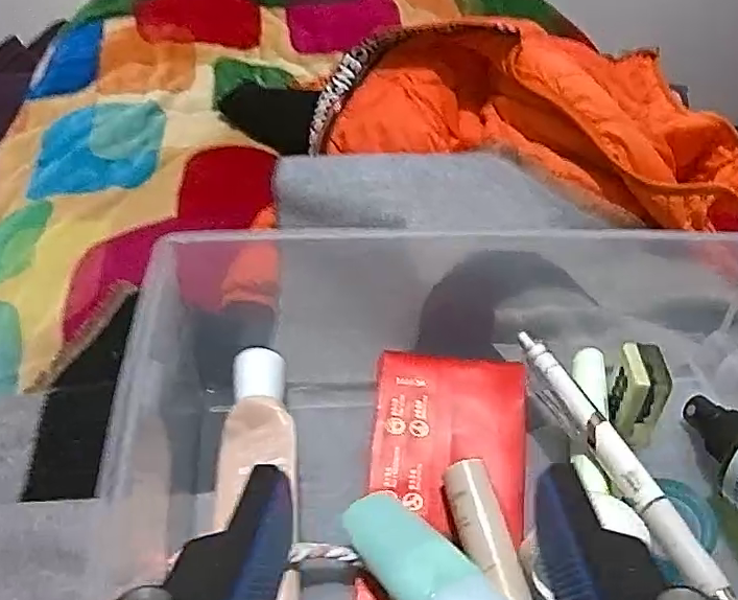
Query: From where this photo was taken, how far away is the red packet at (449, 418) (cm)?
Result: 22.3
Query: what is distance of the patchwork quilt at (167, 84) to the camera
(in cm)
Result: 62.3
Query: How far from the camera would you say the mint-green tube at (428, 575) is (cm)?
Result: 17.1
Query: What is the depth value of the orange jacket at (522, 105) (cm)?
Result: 47.1
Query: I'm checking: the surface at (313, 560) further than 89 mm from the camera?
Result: yes
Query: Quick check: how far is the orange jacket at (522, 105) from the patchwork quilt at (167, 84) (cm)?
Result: 37.0
